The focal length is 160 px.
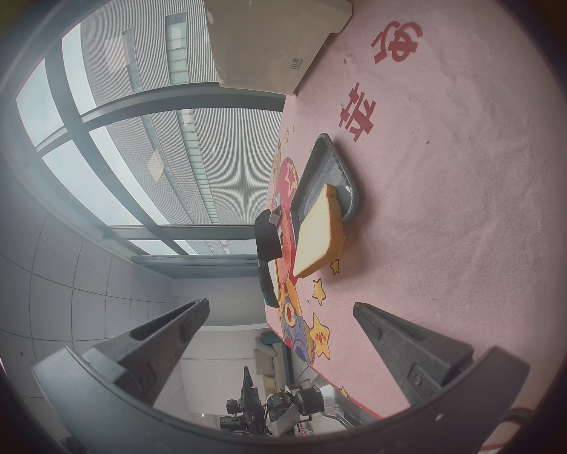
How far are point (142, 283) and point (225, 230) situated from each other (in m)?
2.183

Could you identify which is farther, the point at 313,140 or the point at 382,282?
the point at 313,140

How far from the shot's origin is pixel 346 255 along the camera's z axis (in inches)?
5.61

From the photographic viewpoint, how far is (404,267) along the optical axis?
0.081m

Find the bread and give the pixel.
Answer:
[317, 234]

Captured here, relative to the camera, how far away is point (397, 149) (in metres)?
0.082

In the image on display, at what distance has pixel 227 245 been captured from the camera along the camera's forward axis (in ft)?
7.508

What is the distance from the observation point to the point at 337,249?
0.379 ft

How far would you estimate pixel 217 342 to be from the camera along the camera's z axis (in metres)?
2.854

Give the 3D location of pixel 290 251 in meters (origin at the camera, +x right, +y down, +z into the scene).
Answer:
(0.014, 0.052, 0.337)

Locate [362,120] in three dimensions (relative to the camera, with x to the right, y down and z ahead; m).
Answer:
(0.068, -0.091, 0.110)

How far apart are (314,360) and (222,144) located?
998 millimetres

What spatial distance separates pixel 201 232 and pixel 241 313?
2.465 meters

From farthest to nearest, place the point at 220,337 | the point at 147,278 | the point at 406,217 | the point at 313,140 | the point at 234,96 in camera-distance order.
1. the point at 220,337
2. the point at 147,278
3. the point at 234,96
4. the point at 313,140
5. the point at 406,217

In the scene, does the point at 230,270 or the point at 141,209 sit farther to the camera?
the point at 230,270

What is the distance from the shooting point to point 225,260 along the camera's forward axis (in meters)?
2.234

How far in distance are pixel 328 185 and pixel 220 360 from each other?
4290mm

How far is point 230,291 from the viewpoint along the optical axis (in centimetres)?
335.1
